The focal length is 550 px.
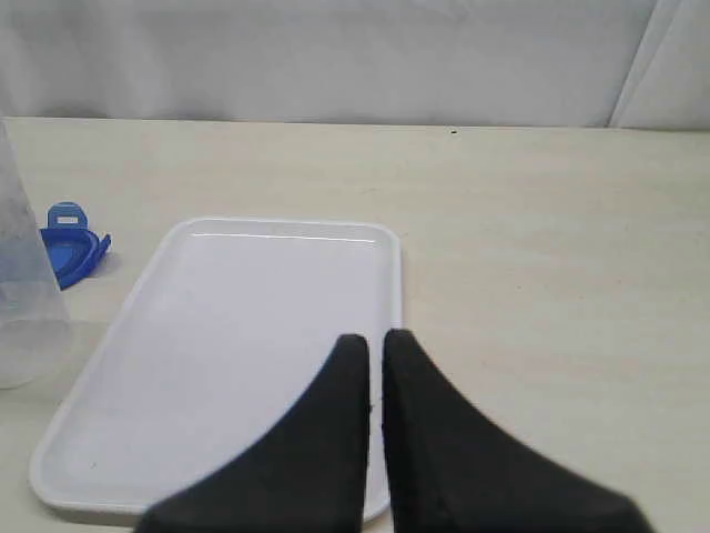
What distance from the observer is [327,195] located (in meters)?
0.539

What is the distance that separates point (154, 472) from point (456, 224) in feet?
1.049

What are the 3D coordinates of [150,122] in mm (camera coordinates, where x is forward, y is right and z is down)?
(669, -247, -152)

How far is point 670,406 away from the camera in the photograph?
343 mm

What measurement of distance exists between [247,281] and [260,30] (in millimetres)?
327

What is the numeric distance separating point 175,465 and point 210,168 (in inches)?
13.71

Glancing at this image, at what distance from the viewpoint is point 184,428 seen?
323mm

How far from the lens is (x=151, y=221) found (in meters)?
0.497

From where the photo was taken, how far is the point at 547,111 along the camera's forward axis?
0.658 metres

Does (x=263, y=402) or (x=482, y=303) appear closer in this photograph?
(x=263, y=402)

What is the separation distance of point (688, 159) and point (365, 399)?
651mm

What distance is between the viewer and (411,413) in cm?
8.1

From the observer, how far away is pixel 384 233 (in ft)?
1.558

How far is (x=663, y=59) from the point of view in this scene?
1.995 ft

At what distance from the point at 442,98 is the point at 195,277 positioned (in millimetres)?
376

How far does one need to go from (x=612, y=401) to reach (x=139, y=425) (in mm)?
289

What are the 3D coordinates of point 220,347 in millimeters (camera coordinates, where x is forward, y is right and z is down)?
(375, -91, 68)

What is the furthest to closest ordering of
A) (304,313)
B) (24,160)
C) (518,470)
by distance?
(24,160), (304,313), (518,470)

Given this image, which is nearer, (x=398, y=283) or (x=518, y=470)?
(x=518, y=470)

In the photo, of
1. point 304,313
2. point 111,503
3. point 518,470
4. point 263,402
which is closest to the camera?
point 518,470

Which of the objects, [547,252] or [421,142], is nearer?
[547,252]

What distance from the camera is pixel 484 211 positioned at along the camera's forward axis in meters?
0.520

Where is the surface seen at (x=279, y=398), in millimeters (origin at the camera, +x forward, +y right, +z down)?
(341, -47, 94)
